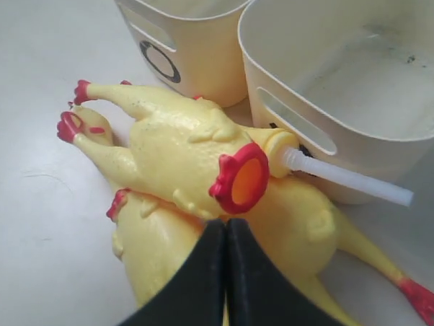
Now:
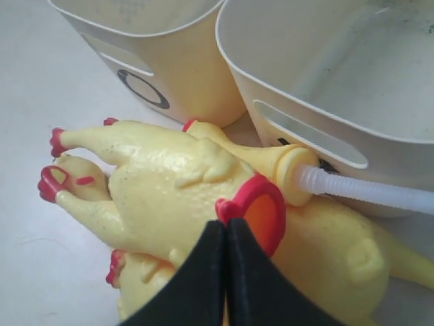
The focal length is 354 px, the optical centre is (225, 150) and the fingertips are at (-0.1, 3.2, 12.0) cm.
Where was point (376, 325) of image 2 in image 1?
[320, 284]
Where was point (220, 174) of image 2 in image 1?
[226, 136]
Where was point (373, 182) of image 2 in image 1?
[337, 167]
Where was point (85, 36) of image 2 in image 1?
[121, 6]
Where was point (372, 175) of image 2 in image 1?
[338, 161]
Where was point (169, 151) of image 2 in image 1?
[186, 112]
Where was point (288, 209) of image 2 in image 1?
[270, 178]
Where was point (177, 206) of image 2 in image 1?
[186, 156]
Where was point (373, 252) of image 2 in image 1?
[328, 220]
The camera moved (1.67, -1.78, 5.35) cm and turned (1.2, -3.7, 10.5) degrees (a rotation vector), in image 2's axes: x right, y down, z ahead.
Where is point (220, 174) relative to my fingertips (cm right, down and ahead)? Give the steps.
Same point in image 1: (226, 136)
Lens distortion: small
Corrected for the turn = (226, 136) rotated by (-1.2, 3.7, -10.5) degrees = (247, 141)
Disparity in y = 141 - 174 = -33 px
Pixels from centre = 141 - 150 = -9 px
Depth = (focal length * move down - pixels from centre * move ahead) / disparity = (354 * (-1.78) - (-9) * 5.35) / (-33) = (-630.12 - (-48.15)) / (-33) = -581.97 / (-33) = 17.6 cm
Right of the camera = (x - centre x) * depth / focal length = (220 - 225) * 17.6 / 354 = -0.2 cm
Down from the camera = (y - centre y) * depth / focal length = (174 - 150) * 17.6 / 354 = 1.2 cm
From the fingertips = (right, down, depth) - fingertips = (-0.2, 1.2, 17.6) - (-0.1, 3.2, 12.0) = (-0.1, -2.0, 5.6) cm
Would the fingertips close on that exact spot? no
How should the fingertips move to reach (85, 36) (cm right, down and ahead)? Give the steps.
Same point in image 1: (121, 6)
Lens distortion: small
Corrected for the turn = (121, 6) rotated by (-1.2, 3.7, -10.5) degrees = (123, 36)
Disparity in x = 123 - 85 = 38 px
Pixels from centre = 123 - 225 = -102 px
Depth = (focal length * move right - pixels from centre * move ahead) / disparity = (354 * 1.67 - (-102) * 5.35) / 38 = (591.18 - (-545.7)) / 38 = 1136.88 / 38 = 29.9 cm
Right of the camera = (x - centre x) * depth / focal length = (85 - 225) * 29.9 / 354 = -11.8 cm
Down from the camera = (y - centre y) * depth / focal length = (36 - 150) * 29.9 / 354 = -9.6 cm
From the fingertips = (right, down, depth) - fingertips = (-11.8, -9.6, 29.9) - (-0.1, 3.2, 12.0) = (-11.7, -12.8, 17.9) cm
Would the fingertips close on that exact spot? no
